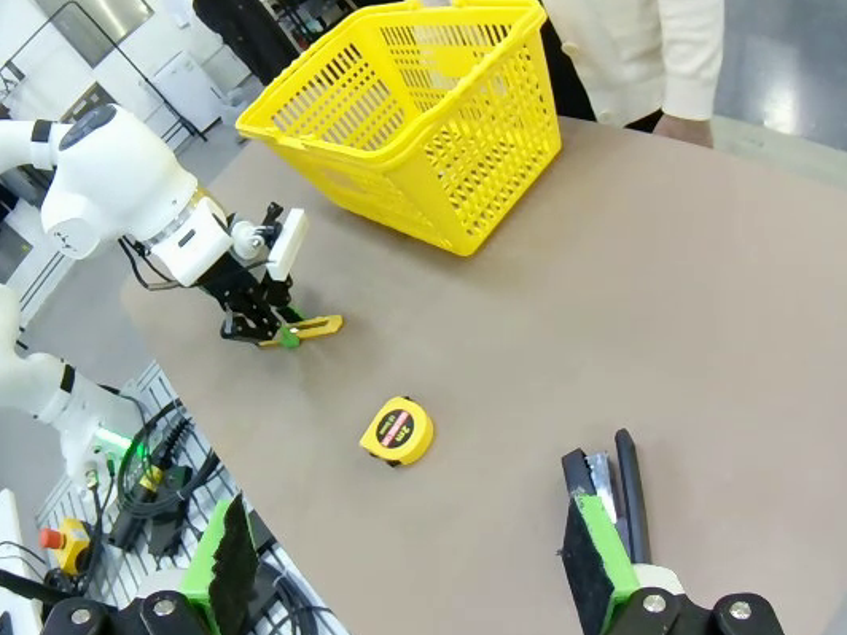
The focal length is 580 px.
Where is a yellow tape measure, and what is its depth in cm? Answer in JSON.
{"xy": [398, 435], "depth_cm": 51.7}
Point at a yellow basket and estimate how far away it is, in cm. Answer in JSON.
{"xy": [424, 75], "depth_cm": 74.2}
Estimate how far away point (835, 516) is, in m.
0.308
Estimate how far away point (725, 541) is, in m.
0.345
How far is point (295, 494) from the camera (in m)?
0.566
